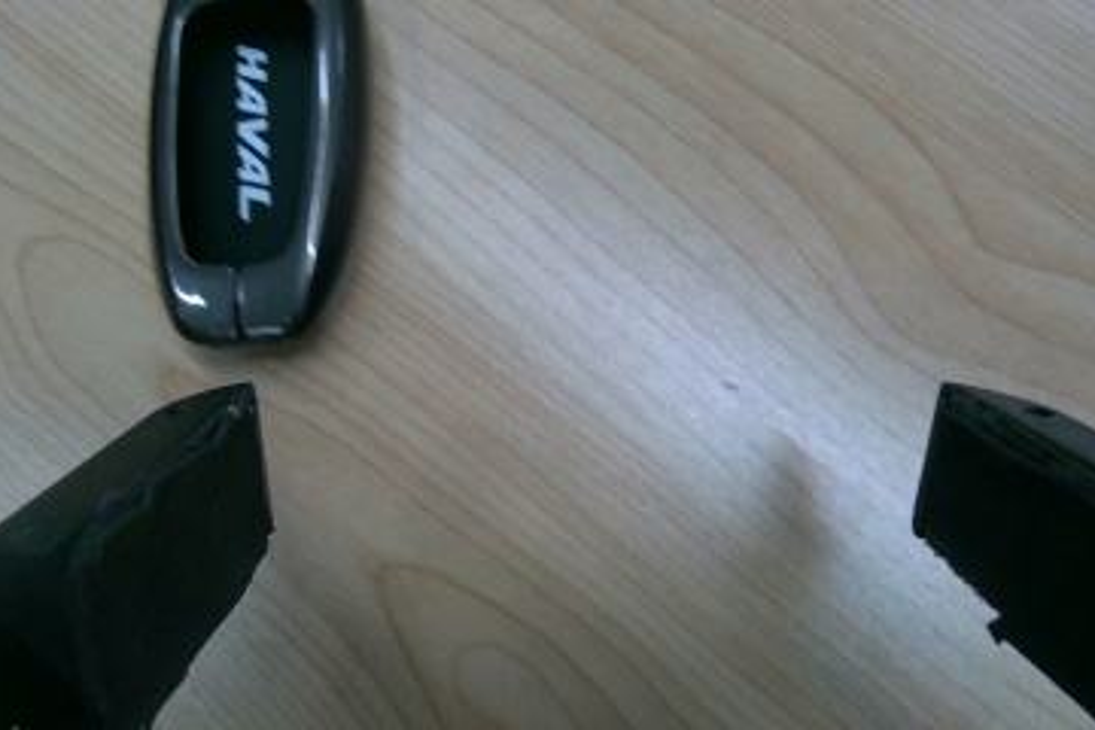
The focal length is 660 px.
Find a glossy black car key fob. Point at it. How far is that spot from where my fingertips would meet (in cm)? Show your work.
Where the fingertips would meet: pixel (583, 415), depth ≈ 11.2 cm
Glossy black car key fob: pixel (257, 95), depth ≈ 13.0 cm
Ahead = object depth - fingertip depth = 13.0 - 11.2 = 1.8 cm
Right of the fingertips ≈ -6.3 cm
Down from the fingertips ≈ -6.2 cm
Straight-line distance = √(ahead² + right² + down²) = √(1.8² + (-6.3)² + (-6.2)²) = 9.0 cm
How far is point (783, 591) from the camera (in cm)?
11.5
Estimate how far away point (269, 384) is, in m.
0.13
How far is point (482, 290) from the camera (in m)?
0.13
